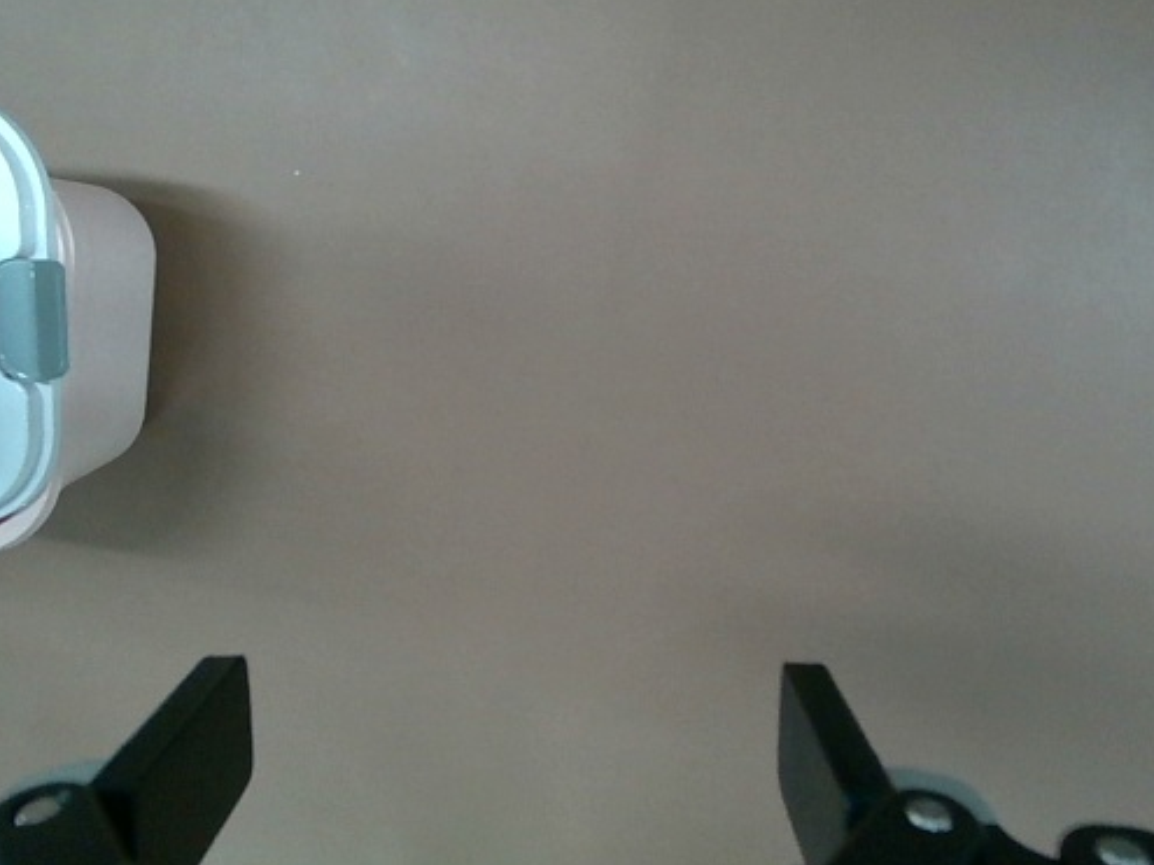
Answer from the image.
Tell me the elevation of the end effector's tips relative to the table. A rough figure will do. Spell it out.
Forty-six centimetres.
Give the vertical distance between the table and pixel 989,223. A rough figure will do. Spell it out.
Zero centimetres.
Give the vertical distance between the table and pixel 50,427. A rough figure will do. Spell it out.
Sixteen centimetres.
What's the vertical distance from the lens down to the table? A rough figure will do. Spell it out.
Sixty-one centimetres.
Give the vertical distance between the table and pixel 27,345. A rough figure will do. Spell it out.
Seventeen centimetres.
